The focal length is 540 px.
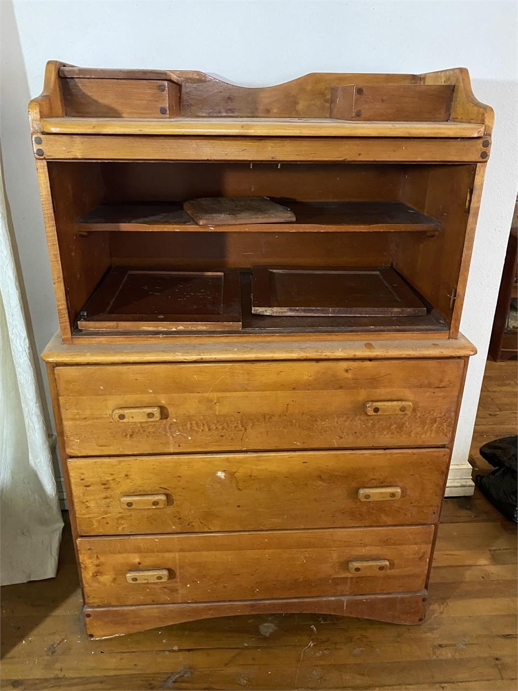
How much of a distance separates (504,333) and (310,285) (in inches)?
83.8

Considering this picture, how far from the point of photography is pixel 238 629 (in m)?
1.68

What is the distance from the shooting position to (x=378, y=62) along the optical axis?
1.60 meters

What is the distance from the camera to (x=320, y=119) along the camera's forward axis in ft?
4.96

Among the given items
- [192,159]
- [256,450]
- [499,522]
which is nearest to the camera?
[192,159]

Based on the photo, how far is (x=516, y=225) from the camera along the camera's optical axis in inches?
121

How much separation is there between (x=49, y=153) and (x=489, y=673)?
1.81 metres

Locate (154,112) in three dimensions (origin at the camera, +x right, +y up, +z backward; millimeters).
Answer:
(-253, 562, -1306)

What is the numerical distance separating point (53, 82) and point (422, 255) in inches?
41.1

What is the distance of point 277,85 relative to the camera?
1.55 metres

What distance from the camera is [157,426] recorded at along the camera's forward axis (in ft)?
4.52

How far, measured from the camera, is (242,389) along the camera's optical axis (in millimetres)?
1351

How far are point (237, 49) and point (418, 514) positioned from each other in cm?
142

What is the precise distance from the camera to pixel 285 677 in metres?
1.54

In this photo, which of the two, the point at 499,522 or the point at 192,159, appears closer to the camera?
the point at 192,159

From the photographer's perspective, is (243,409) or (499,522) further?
(499,522)

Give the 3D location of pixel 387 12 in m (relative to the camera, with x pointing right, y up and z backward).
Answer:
(0.37, 0.96, -1.55)

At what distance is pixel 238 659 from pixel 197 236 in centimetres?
128

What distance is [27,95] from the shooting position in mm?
1571

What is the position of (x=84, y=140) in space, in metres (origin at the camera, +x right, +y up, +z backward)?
(-0.37, 0.44, -1.16)

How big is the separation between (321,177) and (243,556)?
1.15m

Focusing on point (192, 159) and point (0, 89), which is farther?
point (0, 89)

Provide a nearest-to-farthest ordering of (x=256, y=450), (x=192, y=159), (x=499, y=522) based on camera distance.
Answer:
(x=192, y=159) → (x=256, y=450) → (x=499, y=522)
